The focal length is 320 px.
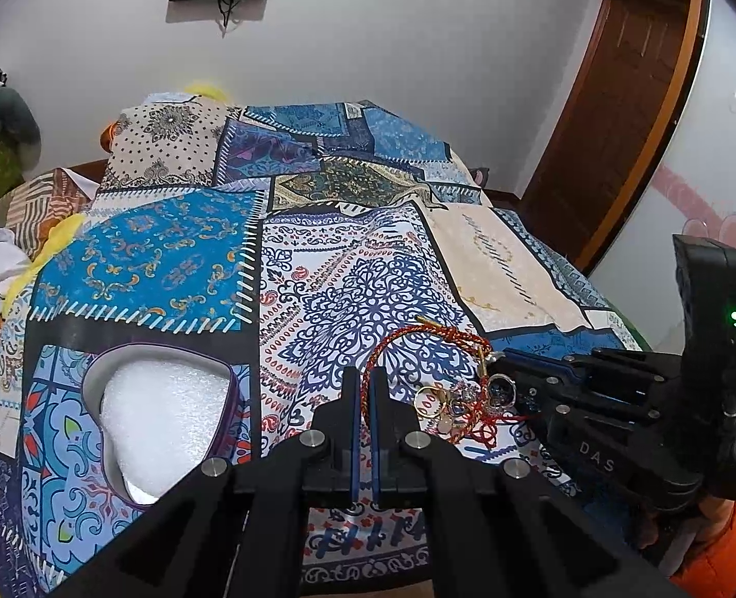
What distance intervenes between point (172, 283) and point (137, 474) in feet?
0.53

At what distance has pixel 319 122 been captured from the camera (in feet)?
2.23

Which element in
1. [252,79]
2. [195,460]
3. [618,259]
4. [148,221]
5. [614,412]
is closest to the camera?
[614,412]

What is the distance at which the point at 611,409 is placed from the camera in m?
0.10

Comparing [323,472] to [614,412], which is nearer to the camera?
[323,472]

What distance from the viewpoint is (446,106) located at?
1.45m

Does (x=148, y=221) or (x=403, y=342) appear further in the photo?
(x=148, y=221)

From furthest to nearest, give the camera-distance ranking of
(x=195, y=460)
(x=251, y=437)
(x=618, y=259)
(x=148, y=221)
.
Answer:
(x=618, y=259) → (x=148, y=221) → (x=251, y=437) → (x=195, y=460)

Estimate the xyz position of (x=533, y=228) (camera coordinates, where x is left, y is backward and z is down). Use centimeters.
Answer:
(-113.9, -193.8, -48.7)

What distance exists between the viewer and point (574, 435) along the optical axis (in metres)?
0.10

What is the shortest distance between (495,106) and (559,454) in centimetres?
196.8

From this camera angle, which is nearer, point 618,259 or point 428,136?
point 428,136

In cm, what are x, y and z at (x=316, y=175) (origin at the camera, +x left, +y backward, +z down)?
(7.5, -43.4, -18.1)

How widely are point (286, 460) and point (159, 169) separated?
53.2 centimetres

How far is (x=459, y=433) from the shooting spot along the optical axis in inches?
6.05

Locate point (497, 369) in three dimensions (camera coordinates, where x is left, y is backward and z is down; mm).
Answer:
(-78, -178, 43)

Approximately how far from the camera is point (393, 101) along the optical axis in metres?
1.35

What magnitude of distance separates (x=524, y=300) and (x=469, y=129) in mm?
1708

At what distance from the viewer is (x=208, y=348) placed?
0.659 ft

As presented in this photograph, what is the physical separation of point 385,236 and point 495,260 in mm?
139

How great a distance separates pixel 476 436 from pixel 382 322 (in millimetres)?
90

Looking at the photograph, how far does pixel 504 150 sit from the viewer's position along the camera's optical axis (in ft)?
5.90

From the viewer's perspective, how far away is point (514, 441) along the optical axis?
149 mm
